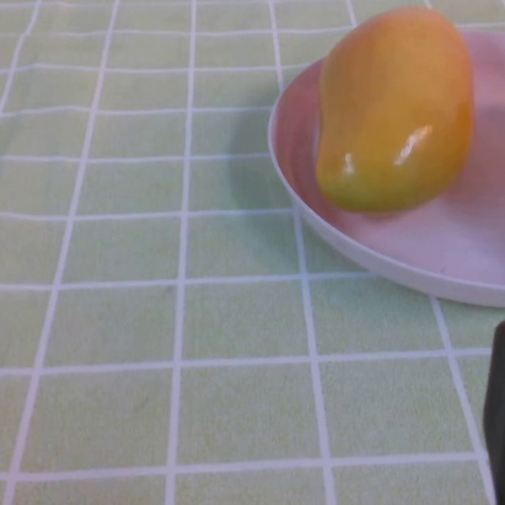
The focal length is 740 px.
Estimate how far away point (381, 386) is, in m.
0.250
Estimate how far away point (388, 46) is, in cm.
29.9
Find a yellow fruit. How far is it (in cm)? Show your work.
Position in the image: (396, 135)
Endpoints: (321, 109), (472, 109)
Size in the image = 472 − 321 = 151 px
Real size ≈ 6.0 cm
Distance = focal length × real size ÷ size in the image = 740 × 6.0 ÷ 151 = 29.4 cm
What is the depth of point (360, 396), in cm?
24.7
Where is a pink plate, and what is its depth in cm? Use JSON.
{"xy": [485, 243], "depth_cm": 29.8}
